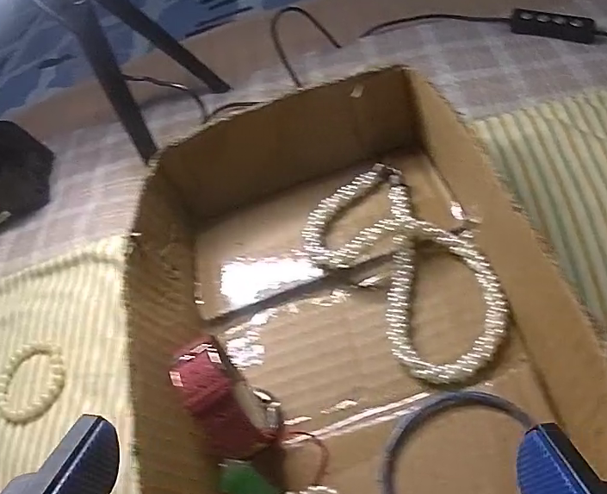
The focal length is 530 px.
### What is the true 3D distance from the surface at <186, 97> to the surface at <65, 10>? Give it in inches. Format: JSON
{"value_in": 6.0}

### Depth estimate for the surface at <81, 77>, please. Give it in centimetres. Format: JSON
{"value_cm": 58.6}

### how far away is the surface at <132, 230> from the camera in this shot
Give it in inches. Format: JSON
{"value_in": 10.7}

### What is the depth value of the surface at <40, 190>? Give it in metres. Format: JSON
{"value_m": 0.433}

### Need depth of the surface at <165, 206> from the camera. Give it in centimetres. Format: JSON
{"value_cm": 30.9}

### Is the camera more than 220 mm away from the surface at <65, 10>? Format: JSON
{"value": true}

